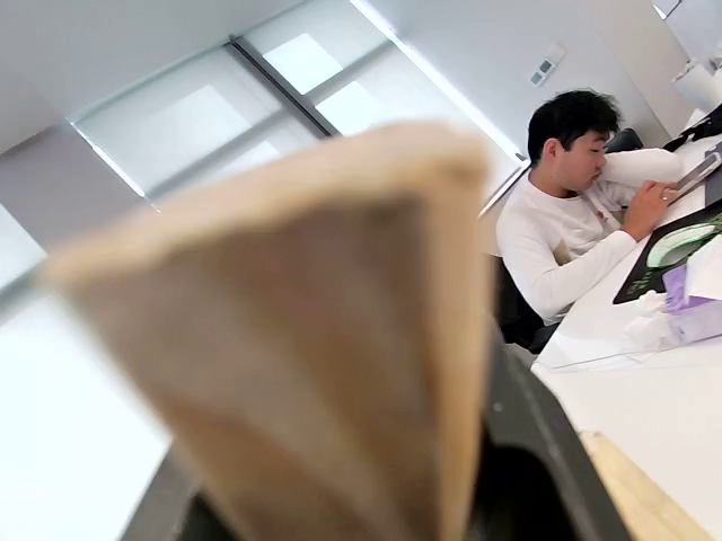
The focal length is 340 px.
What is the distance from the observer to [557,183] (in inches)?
40.99

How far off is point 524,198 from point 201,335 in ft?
3.833

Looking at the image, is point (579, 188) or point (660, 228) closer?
point (660, 228)

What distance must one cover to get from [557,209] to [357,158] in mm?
1161

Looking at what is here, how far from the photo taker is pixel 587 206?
1.059 m

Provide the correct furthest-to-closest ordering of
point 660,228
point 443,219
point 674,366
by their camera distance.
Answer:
point 660,228, point 674,366, point 443,219

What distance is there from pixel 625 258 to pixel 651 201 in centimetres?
15.7

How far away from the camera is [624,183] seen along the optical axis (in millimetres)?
1005

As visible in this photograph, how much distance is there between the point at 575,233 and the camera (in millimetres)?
1023

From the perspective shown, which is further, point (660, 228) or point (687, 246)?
point (660, 228)

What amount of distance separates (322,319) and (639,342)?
0.694 metres

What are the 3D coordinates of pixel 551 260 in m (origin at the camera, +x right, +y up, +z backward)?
(0.492, 0.068, -0.922)

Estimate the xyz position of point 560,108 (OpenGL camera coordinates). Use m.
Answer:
(0.540, 0.499, -0.966)

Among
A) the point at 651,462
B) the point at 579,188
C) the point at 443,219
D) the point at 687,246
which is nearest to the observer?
the point at 443,219

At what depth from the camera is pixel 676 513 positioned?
18.1cm

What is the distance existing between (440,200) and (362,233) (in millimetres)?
11

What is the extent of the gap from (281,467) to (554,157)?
3.862 feet

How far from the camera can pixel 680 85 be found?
1.103 meters

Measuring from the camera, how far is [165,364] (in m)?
0.051

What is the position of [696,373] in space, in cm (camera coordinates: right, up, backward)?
(44.2, -11.8, -45.7)

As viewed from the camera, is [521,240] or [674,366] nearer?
[674,366]

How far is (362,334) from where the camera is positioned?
54mm

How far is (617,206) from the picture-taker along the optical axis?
1.050 m
